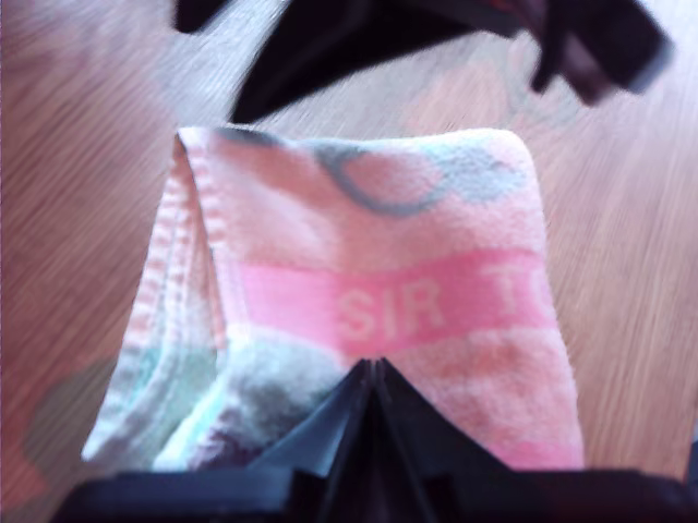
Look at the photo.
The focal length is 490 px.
The range from the camera to the tea towel located at column 414, row 251 is 0.141 m.
From the lens, pixel column 558, row 278 is about 0.180 m away.
The direct distance between pixel column 558, row 278 and the tea towel located at column 414, row 251 works out to 0.070 m.
Checking pixel column 164, row 101 against pixel column 528, row 60, the farther from the camera turns out to be pixel column 528, row 60.
Pixel column 450, row 457 has a depth from the camera of 0.082 m.
Judging by eye, pixel column 502, row 257 is 0.141 m from the camera.
The direct distance between pixel column 265, row 166 and pixel column 450, row 457 works out to 0.097 m.
Along the viewing axis, pixel column 253, row 34 lies beyond pixel column 265, row 166 by 0.088 m.
